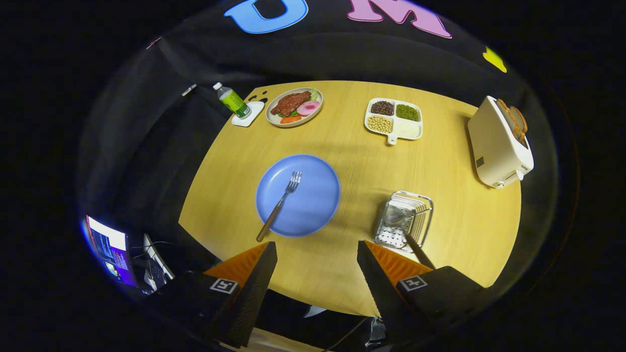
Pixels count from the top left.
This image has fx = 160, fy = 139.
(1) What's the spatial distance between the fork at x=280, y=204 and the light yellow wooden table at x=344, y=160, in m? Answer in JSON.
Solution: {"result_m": 0.187}
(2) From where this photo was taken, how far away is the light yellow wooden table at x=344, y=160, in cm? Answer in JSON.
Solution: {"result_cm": 38.0}
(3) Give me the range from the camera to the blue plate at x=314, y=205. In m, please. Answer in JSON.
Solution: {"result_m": 0.346}
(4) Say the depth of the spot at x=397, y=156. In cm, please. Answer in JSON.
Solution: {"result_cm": 34.6}
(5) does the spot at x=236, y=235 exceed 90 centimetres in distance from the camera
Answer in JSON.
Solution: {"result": false}
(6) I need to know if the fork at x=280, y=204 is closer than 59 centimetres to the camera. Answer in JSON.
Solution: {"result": true}
